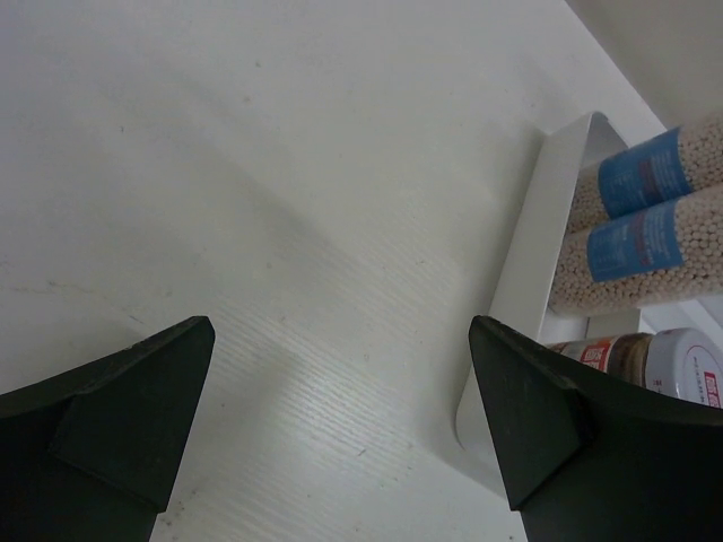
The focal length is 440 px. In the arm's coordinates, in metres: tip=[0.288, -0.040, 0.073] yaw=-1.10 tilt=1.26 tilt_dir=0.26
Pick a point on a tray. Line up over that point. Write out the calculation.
Tray: pixel (529, 265)
Where the gripper would land: (267, 350)
Offset right in the picture ≈ 0.154 m
Offset up in the picture ≈ 0.060 m
Picture right, in the arm's axes = (cos(yaw), sin(yaw)) = (cos(-1.10), sin(-1.10)) = (0.454, -0.891)
Picture up, in the arm's axes = (-sin(yaw), cos(yaw)) = (0.891, 0.454)
Move = offset right * picture right + offset up * picture up = 0.154 * (0.454, -0.891) + 0.060 * (0.891, 0.454) = (0.123, -0.110) m
New position = tip + move = (0.288, -0.040) + (0.123, -0.110) = (0.411, -0.150) m
Length of the move = sqrt(0.123^2 + (-0.110)^2) = 0.165 m
Lined up before the move (within 0.02 m)? 0.165 >= 0.02, so no
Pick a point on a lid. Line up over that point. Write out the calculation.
Lid: pixel (691, 364)
Where the gripper would land: (267, 350)
Offset right in the picture ≈ 0.164 m
Offset up in the picture ≈ -0.007 m
Picture right, in the arm's axes = (cos(yaw), sin(yaw)) = (cos(-1.10), sin(-1.10)) = (0.454, -0.891)
Picture up, in the arm's axes = (-sin(yaw), cos(yaw)) = (0.891, 0.454)
Move = offset right * picture right + offset up * picture up = 0.164 * (0.454, -0.891) + (-0.007) * (0.891, 0.454) = (0.068, -0.149) m
New position = tip + move = (0.288, -0.040) + (0.068, -0.149) = (0.356, -0.189) m
Length of the move = sqrt(0.068^2 + (-0.149)^2) = 0.164 m
Lined up before the move (within 0.02 m)? 0.164 >= 0.02, so no
